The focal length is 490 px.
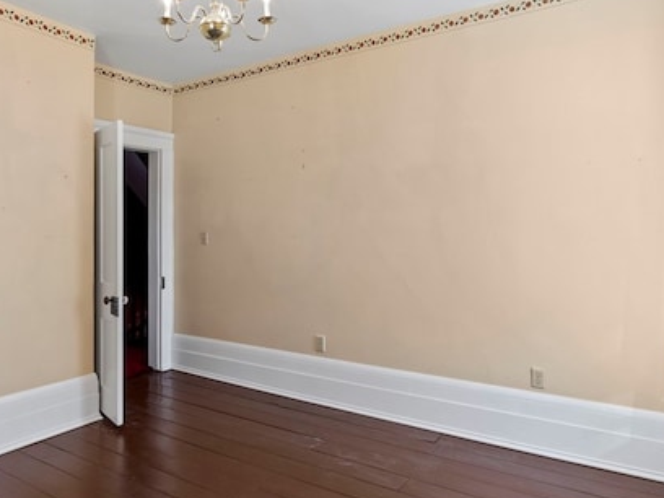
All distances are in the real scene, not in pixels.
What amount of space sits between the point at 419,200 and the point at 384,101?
2.60ft

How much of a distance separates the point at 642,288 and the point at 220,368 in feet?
11.0

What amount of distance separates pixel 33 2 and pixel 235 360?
320 cm

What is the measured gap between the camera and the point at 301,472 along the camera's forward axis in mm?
2932

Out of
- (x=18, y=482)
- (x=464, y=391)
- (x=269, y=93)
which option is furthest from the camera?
(x=269, y=93)

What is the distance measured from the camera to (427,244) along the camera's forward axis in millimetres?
3559

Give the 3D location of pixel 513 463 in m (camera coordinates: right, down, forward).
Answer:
(1.06, 1.26, 3.12)

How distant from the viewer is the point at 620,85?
9.58ft

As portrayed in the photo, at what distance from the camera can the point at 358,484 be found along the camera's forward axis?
2.83 metres

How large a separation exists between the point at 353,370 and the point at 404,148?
1725 millimetres

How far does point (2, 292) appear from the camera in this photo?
3.03 m

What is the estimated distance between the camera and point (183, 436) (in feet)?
10.9

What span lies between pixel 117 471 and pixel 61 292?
1308 mm

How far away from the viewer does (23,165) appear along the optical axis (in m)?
3.10

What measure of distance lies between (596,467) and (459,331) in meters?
1.04

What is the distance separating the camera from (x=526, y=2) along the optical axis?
312 cm

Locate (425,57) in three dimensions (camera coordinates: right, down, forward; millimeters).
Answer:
(658, -1369, 3472)

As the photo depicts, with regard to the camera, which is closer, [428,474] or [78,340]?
[428,474]

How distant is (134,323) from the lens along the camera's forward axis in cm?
567

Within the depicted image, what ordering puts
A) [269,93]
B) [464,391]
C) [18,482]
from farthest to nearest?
[269,93] → [464,391] → [18,482]

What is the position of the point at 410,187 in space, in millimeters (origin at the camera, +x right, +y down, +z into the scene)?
(561, -451, 3593)

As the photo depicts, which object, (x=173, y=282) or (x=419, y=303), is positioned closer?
(x=419, y=303)

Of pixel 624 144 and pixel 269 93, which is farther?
pixel 269 93
